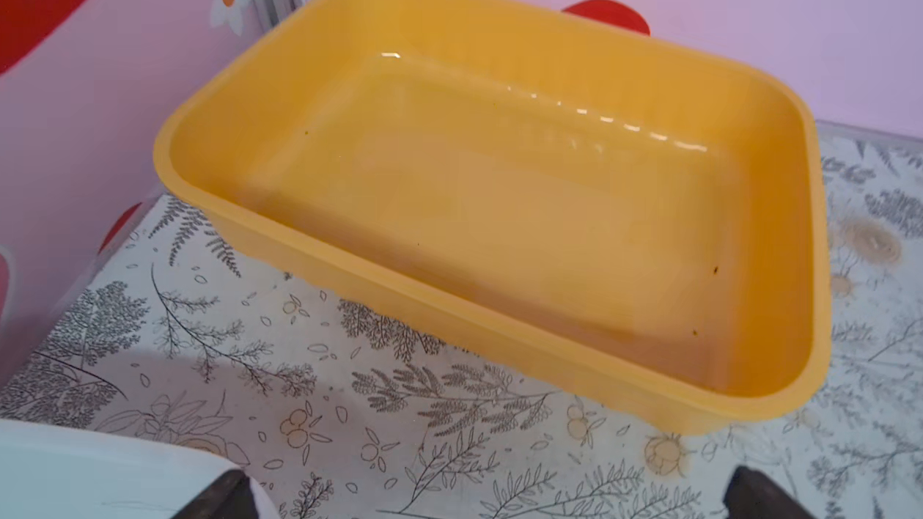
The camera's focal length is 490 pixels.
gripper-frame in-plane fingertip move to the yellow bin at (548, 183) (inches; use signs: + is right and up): 1.3, -2.3
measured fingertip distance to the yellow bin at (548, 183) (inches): 10.3
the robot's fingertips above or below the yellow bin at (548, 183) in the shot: below
